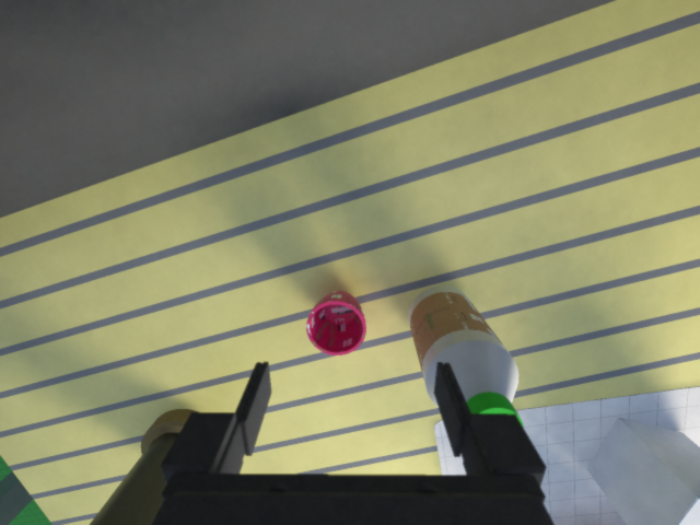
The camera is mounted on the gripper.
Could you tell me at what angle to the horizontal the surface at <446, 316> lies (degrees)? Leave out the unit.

90

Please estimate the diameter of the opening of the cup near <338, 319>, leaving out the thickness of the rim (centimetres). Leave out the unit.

5

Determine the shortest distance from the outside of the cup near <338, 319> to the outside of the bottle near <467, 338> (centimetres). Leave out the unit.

4

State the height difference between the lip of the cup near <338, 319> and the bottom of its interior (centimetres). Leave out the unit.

4

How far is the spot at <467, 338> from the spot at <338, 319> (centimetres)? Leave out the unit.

13

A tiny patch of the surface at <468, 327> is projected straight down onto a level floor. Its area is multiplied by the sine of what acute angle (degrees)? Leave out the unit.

0

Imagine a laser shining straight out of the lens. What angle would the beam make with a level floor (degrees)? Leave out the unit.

73

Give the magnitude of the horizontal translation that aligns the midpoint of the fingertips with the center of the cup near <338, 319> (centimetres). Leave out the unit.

6

